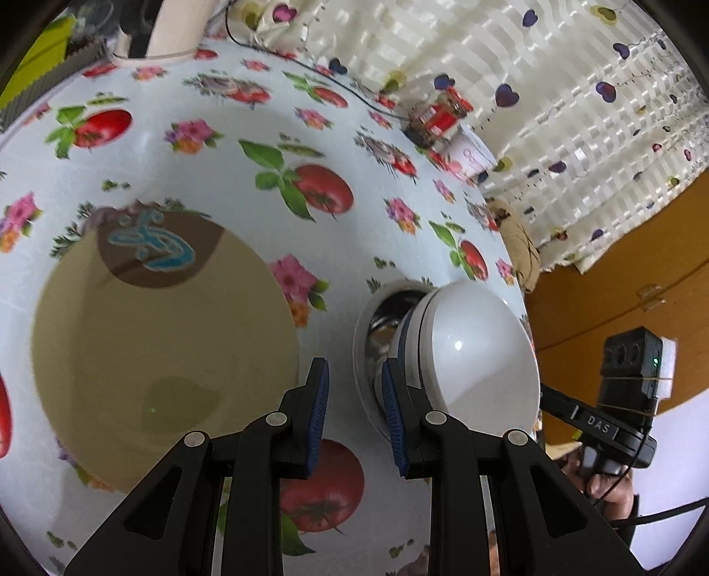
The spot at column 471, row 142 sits 428 mm from the camera.
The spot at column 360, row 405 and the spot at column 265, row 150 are 243 mm apart.
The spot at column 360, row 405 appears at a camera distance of 185 mm.
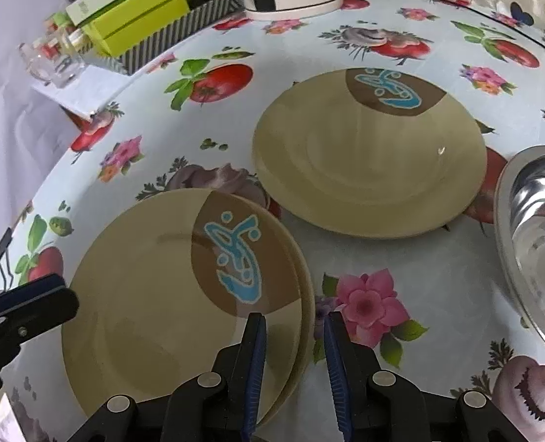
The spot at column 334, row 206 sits 160 mm from the camera.
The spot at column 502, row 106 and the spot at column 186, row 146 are 270 mm apart.
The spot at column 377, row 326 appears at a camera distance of 134 mm.
